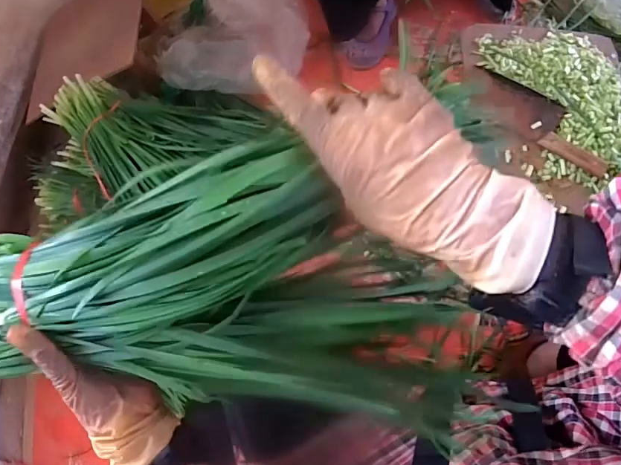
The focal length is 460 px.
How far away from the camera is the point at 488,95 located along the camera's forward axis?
73.7cm

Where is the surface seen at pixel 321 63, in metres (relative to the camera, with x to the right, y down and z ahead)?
(0.020, -0.390, 1.002)

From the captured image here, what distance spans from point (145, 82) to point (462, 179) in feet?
3.206

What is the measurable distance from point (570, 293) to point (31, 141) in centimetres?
129.8

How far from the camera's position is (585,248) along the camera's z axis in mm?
218

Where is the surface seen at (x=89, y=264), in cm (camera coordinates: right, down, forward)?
(-13.4, 1.5, 25.5)

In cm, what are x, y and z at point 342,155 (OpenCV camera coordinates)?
(1.7, -4.3, 24.9)

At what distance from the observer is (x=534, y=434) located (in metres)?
0.351

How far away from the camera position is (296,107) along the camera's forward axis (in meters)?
0.265

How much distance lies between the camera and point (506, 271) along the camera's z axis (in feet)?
0.749

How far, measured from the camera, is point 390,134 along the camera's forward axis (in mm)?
239

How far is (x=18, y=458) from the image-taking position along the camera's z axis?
2.911 feet

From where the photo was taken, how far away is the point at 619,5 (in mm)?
850

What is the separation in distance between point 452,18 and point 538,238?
944mm

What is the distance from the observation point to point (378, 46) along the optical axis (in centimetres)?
95.7
